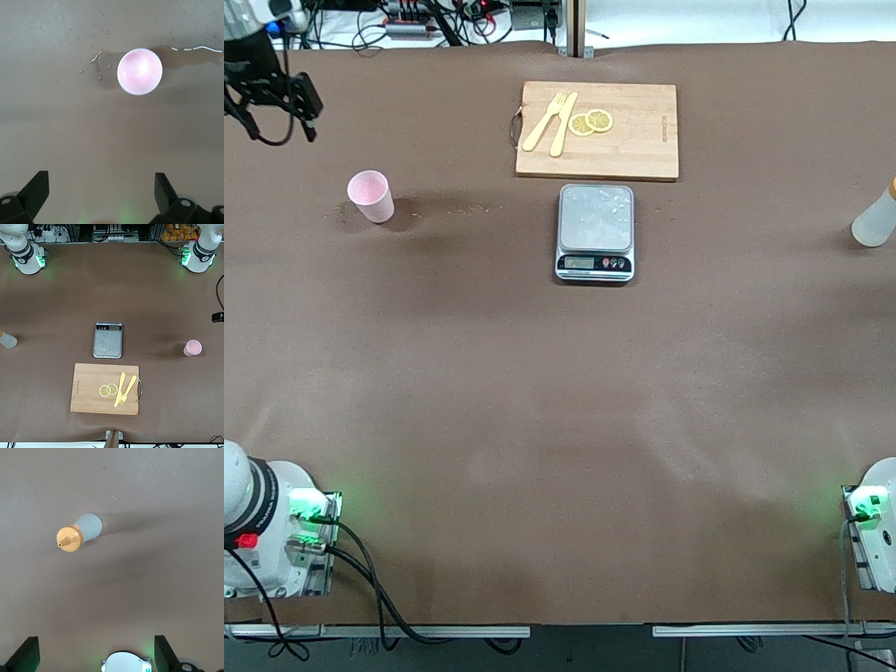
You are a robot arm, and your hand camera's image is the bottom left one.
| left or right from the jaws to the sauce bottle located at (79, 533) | Left. |
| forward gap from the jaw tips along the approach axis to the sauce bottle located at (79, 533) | 25.1 centimeters. |
